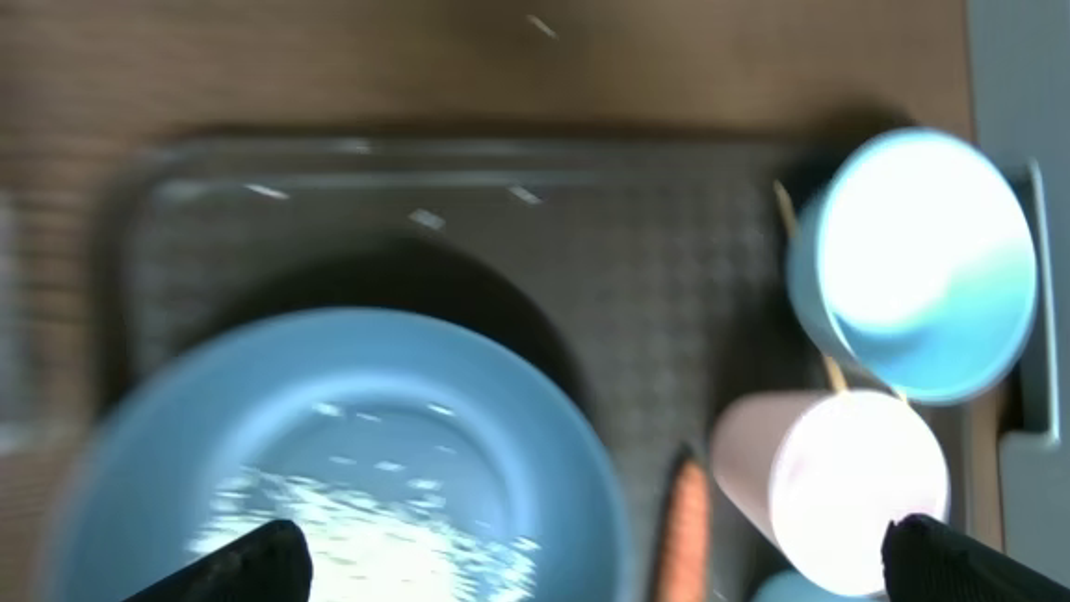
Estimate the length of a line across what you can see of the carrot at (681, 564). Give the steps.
Actual span ~ 2.2 cm
Edge pixels: (658, 562), (704, 567)
Span in the image = sqrt((704 - 658)**2 + (567 - 562)**2) = 46 px
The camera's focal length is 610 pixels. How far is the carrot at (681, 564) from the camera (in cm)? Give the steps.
Depth = focal length * actual span / span in the image = 610 * 2.2 / 46 = 29.2 cm
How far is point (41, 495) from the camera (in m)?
0.240
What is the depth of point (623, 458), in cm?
29.6
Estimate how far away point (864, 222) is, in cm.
31.5
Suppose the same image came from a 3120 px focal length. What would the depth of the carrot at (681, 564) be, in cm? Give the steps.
Depth = focal length * actual span / span in the image = 3120 * 2.2 / 46 = 149.2 cm
